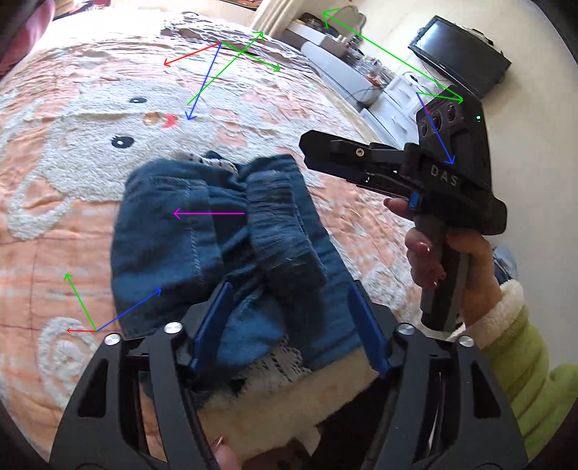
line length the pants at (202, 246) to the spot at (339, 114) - 24.9 in
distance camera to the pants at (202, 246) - 4.9 in
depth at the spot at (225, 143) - 10.7 in
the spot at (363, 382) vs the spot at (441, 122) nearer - the spot at (441, 122)
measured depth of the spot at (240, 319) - 4.4 in
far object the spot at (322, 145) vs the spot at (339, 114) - the spot at (339, 114)
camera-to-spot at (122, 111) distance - 8.4 in
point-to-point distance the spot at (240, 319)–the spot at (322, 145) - 4.5 in
